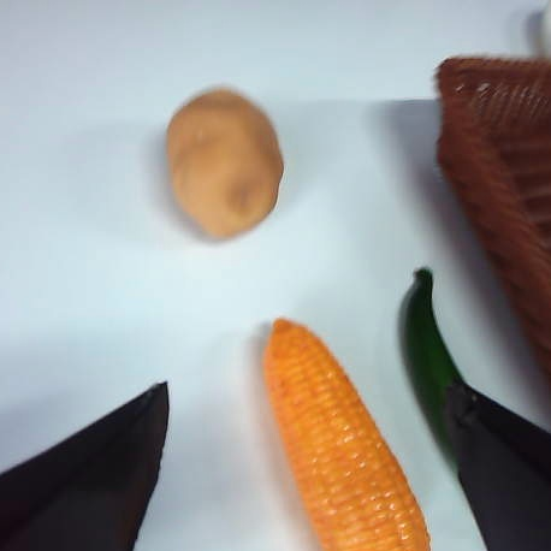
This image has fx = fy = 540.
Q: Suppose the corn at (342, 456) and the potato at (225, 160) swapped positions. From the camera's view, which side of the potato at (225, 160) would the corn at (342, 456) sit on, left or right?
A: left
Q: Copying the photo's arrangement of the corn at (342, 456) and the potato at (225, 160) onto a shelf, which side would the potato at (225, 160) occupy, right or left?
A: left
